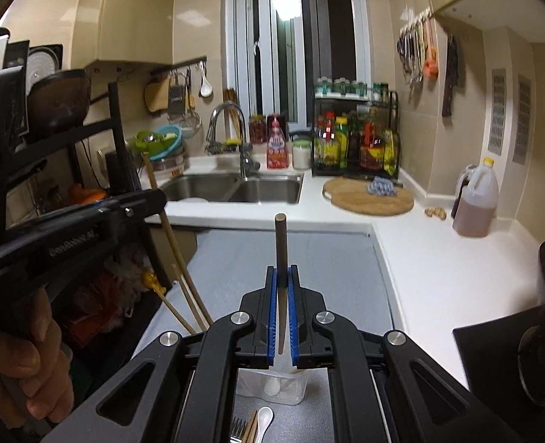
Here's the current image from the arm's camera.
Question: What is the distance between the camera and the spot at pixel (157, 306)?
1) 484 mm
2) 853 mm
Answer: 2

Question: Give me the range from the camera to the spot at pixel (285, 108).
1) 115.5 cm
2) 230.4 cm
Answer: 1

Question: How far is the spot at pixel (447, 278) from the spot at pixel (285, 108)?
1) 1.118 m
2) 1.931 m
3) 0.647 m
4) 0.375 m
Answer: 1

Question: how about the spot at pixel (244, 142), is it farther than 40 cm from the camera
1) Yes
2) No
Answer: 1

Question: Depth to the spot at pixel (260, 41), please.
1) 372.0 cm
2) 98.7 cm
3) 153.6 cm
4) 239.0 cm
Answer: 2

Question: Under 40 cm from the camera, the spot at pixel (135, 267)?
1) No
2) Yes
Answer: 1

